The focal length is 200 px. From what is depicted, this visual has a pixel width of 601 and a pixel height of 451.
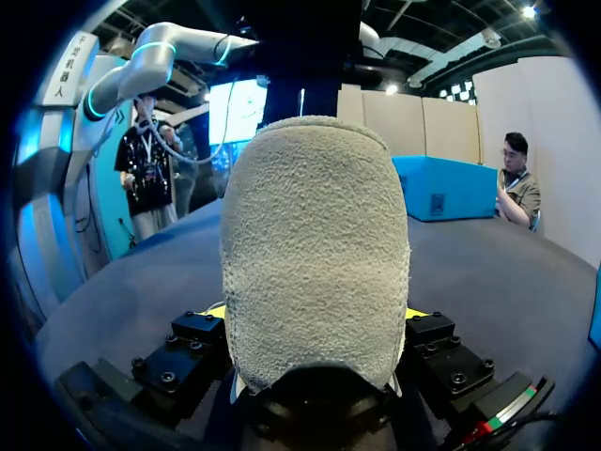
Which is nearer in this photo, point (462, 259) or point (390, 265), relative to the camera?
point (390, 265)

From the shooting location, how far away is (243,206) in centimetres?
6.4

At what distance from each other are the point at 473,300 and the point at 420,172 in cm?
31.2

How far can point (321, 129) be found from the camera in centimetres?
6.4

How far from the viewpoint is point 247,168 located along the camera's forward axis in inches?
2.60

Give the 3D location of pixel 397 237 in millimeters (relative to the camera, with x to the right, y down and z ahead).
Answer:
(29, 2, 65)

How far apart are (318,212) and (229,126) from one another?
196.6cm

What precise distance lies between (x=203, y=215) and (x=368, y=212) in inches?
23.33

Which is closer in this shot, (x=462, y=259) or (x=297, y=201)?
(x=297, y=201)

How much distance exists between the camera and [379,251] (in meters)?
0.062

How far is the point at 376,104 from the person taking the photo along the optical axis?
1.950 m

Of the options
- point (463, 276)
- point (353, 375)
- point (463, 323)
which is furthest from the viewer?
point (463, 276)

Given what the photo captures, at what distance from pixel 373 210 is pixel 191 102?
10.639 feet

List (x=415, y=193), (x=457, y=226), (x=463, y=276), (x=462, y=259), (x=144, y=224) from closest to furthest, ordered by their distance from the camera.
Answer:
1. (x=463, y=276)
2. (x=462, y=259)
3. (x=457, y=226)
4. (x=415, y=193)
5. (x=144, y=224)

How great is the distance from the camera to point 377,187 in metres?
0.063

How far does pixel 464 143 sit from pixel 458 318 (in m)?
2.751

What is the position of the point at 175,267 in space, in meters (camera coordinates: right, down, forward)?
(-0.198, 0.052, 0.229)

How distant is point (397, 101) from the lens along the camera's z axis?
1906 mm

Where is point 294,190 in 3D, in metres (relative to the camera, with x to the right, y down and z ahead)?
(-0.006, -0.013, 0.061)

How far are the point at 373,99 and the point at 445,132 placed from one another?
1015 millimetres

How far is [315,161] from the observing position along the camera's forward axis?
62 mm

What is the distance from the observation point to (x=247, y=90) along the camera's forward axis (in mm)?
1457

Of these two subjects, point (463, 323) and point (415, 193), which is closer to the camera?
point (463, 323)
